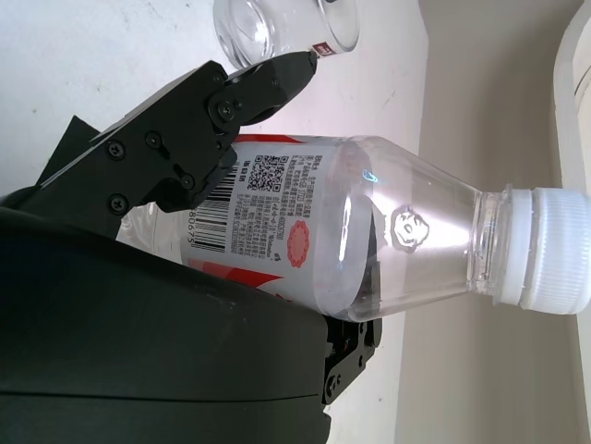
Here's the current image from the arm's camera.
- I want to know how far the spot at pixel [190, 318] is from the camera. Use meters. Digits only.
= 0.061
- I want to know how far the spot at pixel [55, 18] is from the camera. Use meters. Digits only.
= 0.155
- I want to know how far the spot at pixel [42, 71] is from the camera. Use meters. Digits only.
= 0.151
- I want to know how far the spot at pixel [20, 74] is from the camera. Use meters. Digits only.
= 0.144
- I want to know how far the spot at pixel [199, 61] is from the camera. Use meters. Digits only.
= 0.225
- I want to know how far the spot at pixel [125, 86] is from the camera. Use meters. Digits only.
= 0.182
